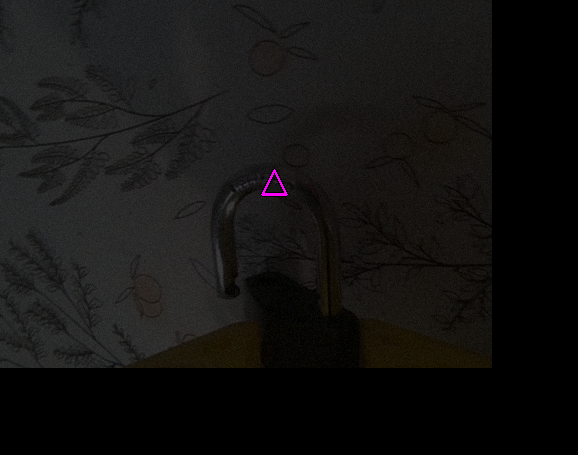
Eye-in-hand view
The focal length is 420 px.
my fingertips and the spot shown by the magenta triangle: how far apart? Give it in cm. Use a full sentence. From the end effector fingertips to the spot shown by the magenta triangle it is 3.6 cm.
